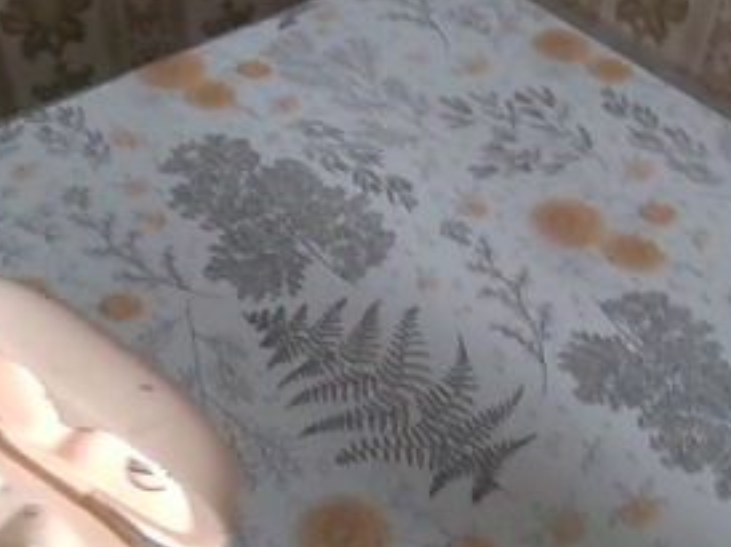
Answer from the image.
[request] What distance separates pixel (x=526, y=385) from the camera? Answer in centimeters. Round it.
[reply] 51
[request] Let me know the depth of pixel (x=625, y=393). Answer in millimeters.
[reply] 512
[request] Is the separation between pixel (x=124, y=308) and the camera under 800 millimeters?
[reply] yes
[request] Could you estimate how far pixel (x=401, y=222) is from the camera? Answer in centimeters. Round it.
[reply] 59
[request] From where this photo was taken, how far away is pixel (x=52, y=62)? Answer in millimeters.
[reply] 735
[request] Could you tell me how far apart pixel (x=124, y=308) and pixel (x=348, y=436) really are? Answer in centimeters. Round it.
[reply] 14
